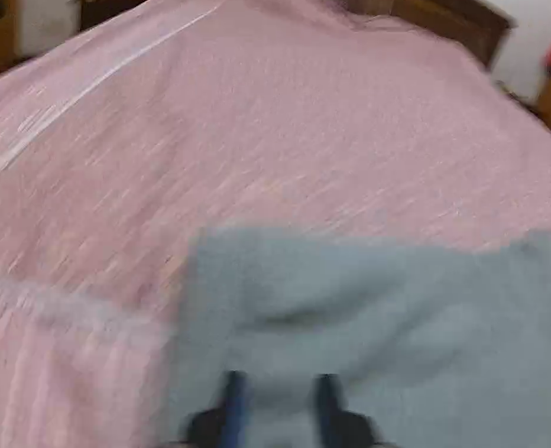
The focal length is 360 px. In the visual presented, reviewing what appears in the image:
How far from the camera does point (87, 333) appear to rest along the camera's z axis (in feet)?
0.577

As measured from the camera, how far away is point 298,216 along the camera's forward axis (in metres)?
0.287

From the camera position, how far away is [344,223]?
0.973ft

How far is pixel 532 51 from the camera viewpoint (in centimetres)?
195.2
